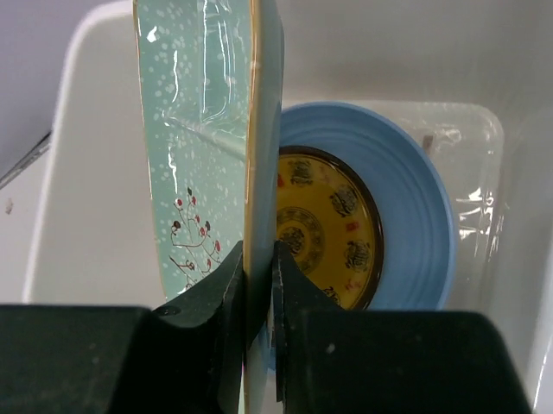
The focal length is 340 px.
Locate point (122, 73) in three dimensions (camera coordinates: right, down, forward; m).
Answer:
(-0.140, -0.126, 0.304)

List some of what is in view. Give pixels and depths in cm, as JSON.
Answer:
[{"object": "gold-patterned plate", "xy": [327, 224], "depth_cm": 26.7}, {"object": "bin", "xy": [87, 172], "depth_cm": 30.6}, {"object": "light blue plate", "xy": [415, 198], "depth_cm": 24.0}]

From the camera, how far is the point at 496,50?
18.4 centimetres

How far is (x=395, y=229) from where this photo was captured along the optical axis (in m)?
0.246

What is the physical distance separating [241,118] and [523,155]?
0.175 m

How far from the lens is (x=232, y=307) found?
0.086 meters

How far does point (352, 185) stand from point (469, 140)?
95 mm

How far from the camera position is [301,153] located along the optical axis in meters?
0.279

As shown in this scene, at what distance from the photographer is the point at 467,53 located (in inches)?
7.73

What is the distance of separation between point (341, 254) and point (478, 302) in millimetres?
105

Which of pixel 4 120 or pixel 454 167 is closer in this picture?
pixel 454 167

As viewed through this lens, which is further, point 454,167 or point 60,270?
point 60,270

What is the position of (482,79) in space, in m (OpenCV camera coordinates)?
(0.132, -0.085, 0.215)

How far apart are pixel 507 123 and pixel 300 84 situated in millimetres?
167

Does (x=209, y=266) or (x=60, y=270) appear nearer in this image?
(x=209, y=266)

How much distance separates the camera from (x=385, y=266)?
0.247 meters

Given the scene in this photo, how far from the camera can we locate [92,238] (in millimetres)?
319

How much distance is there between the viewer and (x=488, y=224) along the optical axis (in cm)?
24.2
